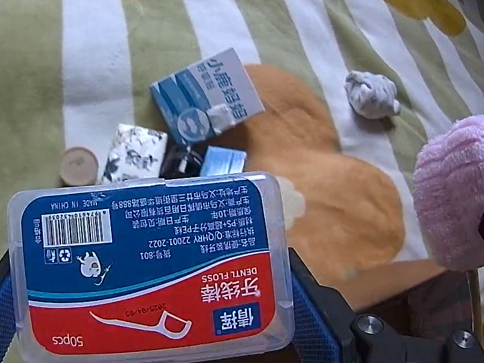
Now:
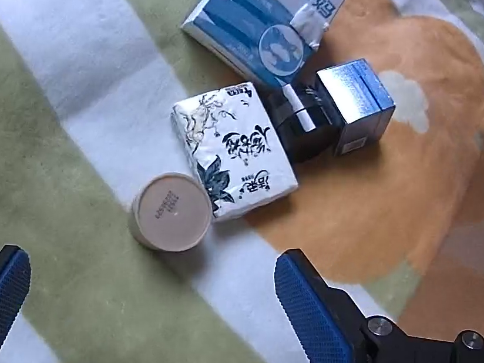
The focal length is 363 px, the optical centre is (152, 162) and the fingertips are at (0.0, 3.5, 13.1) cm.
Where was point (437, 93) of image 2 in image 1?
[321, 214]
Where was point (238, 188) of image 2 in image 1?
[117, 176]
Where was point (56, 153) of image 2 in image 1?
[52, 117]
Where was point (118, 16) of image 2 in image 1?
[121, 68]
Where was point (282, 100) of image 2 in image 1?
[177, 150]
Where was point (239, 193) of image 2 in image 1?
[116, 179]
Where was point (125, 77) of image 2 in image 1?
[106, 101]
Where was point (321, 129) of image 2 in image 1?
[185, 174]
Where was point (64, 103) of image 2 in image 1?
[69, 97]
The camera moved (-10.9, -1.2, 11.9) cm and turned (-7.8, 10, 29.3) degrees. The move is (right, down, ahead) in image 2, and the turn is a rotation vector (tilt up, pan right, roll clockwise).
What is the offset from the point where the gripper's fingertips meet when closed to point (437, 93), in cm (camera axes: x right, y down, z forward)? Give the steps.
Same point in image 1: (321, 214)
Lens distortion: too large to triangulate
Estimated depth ≈ 19.1 cm
Right of the camera ≈ 19.9 cm
Down from the camera ≈ -4.8 cm
From the fingertips = (right, down, depth) − fingertips = (19.9, -4.8, 19.1) − (0.0, 3.5, 13.1) = (19.9, -8.3, 6.0) cm
Between the fingers? no
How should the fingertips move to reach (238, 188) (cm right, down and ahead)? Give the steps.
Same point in image 1: (117, 176)
Lens distortion: small
Without the rotation = (117, 176) rotated by (7.8, -10, -29.3) degrees = (53, 160)
Disparity in x = 53 − 238 = -185 px
Pixels from centre = 53 − 152 = -99 px
Depth = (focal length × move right − pixels from centre × move ahead) ÷ disparity = (363 × (-10.9) − (-99) × 11.9) ÷ (-185) = (-3956.7 − (-1178.1)) ÷ (-185) = -2778.6 ÷ (-185) = 15.0 cm
Right of the camera = (x − centre x) × depth ÷ focal length = (238 − 152) × 15.0 ÷ 363 = 3.6 cm
Down from the camera = (y − centre y) × depth ÷ focal length = (188 − 162) × 15.0 ÷ 363 = 1.1 cm
From the fingertips = (right, down, depth) − fingertips = (3.6, 1.1, 15.0) − (0.0, 3.5, 13.1) = (3.6, -2.4, 1.9) cm
Between the fingers? no
